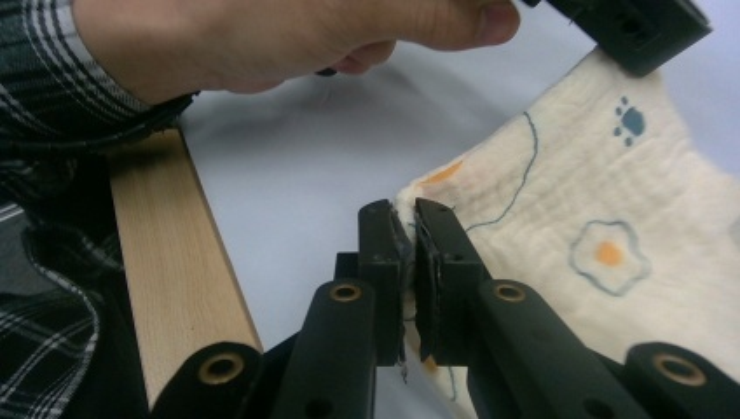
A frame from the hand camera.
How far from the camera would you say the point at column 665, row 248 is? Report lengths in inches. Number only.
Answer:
5.0
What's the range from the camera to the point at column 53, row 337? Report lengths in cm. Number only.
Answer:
20.9
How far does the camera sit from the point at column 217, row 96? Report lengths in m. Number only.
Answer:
0.221
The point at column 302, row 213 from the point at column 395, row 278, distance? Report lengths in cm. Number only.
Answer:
10.0
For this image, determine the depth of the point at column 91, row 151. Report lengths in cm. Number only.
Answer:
17.7
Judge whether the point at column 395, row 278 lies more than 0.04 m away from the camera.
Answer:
yes
